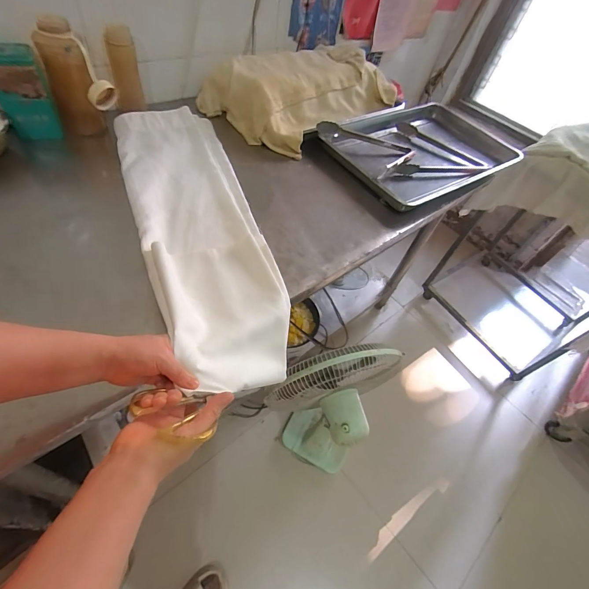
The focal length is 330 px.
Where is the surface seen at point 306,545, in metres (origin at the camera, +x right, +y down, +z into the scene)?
(0.037, 0.788, 1.034)

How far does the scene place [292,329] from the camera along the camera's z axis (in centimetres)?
118.1

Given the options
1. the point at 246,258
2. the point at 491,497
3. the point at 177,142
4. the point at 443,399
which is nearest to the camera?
the point at 246,258

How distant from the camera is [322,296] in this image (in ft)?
4.69

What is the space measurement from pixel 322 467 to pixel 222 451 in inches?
13.96

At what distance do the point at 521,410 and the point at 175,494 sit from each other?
4.622 feet

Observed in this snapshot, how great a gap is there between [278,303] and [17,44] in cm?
79.1

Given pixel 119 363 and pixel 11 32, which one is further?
pixel 11 32

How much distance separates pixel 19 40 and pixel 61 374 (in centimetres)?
80.2

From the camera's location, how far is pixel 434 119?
1.26 metres

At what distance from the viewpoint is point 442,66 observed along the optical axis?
1.87 m

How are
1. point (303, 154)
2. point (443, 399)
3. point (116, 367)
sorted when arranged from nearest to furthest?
point (116, 367), point (303, 154), point (443, 399)

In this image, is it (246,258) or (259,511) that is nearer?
(246,258)

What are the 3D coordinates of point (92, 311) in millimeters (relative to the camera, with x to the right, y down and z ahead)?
(-344, 28, 560)

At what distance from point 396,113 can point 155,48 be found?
34.53 inches

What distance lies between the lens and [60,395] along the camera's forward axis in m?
0.48

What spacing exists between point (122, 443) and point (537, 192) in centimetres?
136.4

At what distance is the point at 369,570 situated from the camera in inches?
39.80

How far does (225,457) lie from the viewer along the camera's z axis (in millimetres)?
1147

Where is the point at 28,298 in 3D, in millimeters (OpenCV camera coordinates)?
(-453, 7, 561)

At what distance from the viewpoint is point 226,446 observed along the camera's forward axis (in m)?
1.17

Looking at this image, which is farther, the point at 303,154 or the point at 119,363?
the point at 303,154

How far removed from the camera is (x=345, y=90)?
1.17 metres
